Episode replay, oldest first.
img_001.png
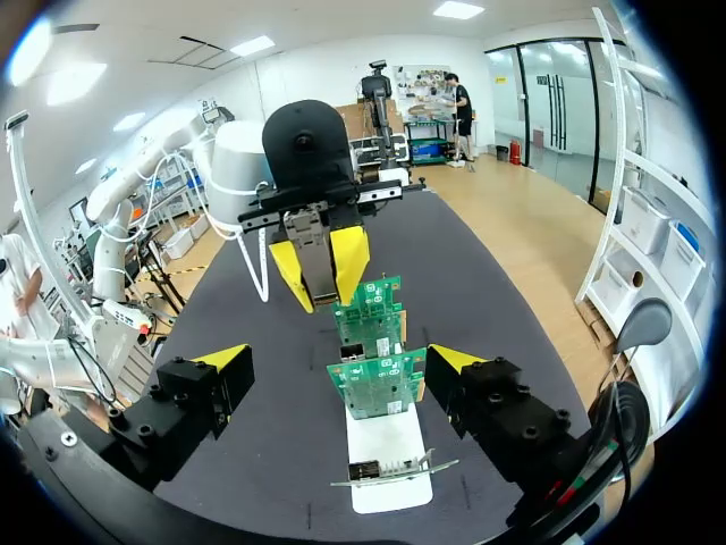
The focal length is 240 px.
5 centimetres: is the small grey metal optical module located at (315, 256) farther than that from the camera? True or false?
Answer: true
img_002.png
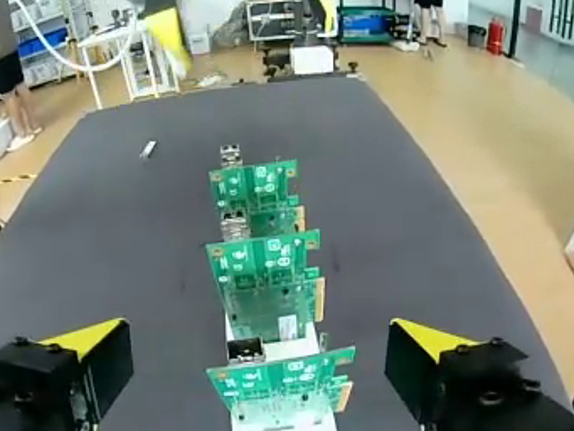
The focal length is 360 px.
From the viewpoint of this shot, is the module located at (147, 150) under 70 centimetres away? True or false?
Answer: true
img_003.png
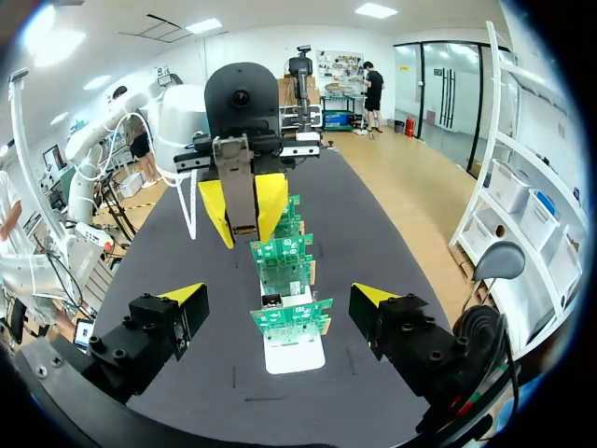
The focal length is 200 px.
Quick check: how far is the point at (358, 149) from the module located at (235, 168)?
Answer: approx. 302.4 centimetres
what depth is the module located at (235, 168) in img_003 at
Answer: approx. 8.0 centimetres
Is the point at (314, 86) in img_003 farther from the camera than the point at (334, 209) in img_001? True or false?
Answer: true
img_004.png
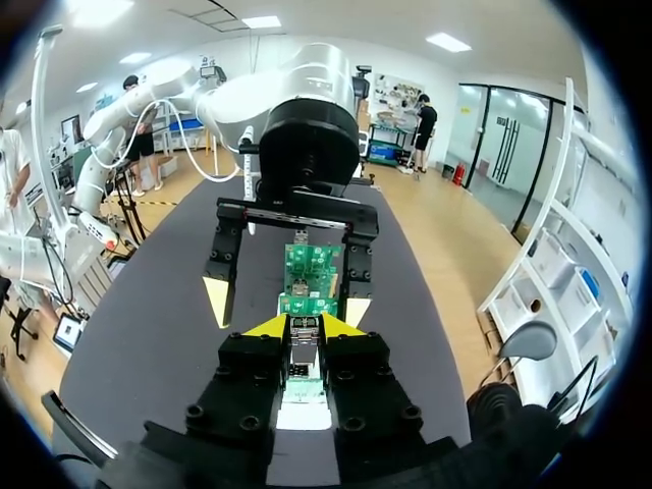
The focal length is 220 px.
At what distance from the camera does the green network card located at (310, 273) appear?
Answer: approx. 27.5 centimetres
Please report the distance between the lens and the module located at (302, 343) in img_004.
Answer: approx. 12.9 centimetres
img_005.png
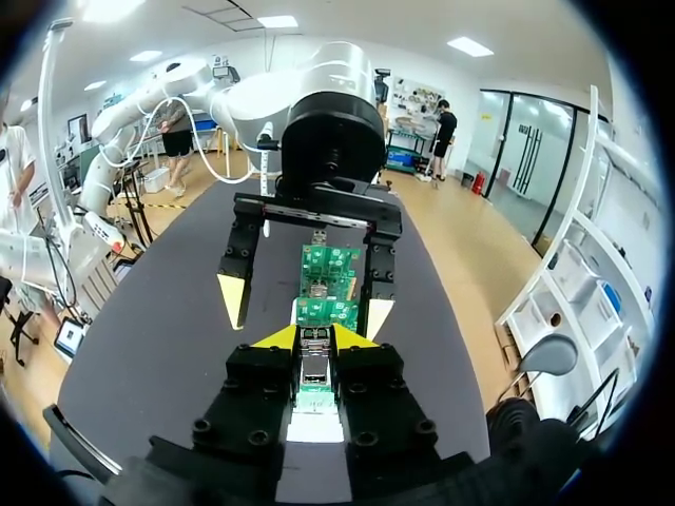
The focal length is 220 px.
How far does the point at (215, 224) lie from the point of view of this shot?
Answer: approx. 52.6 centimetres
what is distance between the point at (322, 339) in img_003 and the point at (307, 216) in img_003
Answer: approx. 28.3 centimetres
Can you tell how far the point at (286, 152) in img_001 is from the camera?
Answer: approx. 17.0 centimetres
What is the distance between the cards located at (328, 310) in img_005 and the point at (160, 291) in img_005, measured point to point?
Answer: approx. 33.9 centimetres
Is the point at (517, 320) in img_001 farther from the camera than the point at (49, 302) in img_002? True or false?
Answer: false
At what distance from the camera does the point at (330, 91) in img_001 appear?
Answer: approx. 299.8 centimetres
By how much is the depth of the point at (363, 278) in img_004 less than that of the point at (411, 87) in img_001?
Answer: 283.2 centimetres
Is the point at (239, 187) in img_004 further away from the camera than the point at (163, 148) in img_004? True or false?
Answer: false
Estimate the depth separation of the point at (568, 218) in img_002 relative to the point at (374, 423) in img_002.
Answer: approx. 113.9 centimetres
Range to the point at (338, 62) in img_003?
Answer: approx. 292.9 centimetres
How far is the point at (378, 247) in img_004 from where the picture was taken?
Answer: approx. 49.6 centimetres
